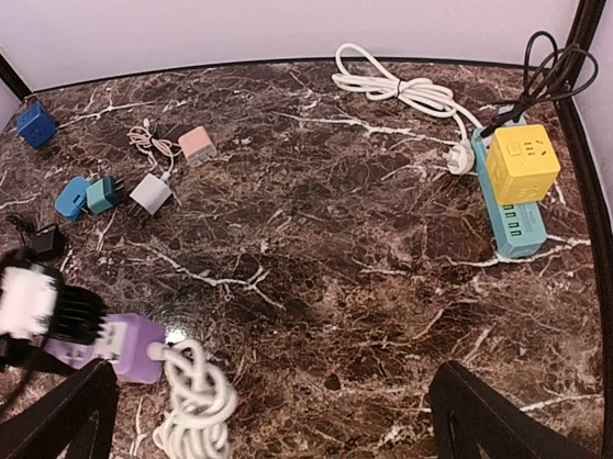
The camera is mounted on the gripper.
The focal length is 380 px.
Query: Should the operator aim the camera further left or right to frame the blue power strip in the middle?
Result: right
Query: One statement says the yellow plug adapter is right of the image centre; another says it is left. Which should be rejected, the first or the second?
Result: the second
Query: Which half of the photo should I crop off to remove the blue power strip, right or left?
Result: right
Query: Nudging the yellow plug adapter so it sits nearer the image's vertical centre line means moving it which way, right or left?
Result: left
